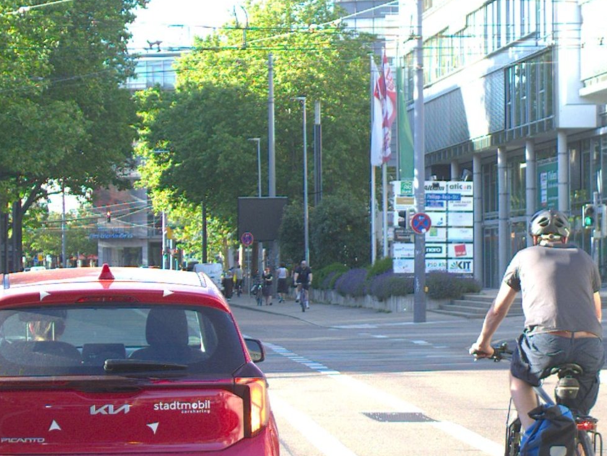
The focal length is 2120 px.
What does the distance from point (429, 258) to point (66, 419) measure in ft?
194

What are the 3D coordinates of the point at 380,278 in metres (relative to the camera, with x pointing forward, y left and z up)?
(73.72, -2.66, -1.74)

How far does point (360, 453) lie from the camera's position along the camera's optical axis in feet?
55.8

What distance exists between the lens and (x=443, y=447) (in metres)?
17.8

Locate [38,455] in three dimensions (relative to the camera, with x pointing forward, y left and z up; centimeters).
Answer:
(917, 115, -98)

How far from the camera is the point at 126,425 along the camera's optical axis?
30.1 feet

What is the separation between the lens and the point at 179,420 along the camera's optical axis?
30.2 feet

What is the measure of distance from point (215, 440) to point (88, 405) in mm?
575

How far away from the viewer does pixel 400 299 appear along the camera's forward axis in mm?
68685

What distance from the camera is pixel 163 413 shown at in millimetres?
9200

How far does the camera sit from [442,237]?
59.6 m

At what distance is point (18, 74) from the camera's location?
6281 centimetres

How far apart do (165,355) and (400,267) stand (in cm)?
6312

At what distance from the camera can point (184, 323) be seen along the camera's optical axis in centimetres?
945

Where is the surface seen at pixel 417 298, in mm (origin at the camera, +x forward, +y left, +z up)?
(67139, -3604, -2203)

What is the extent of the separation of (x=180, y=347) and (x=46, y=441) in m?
0.73
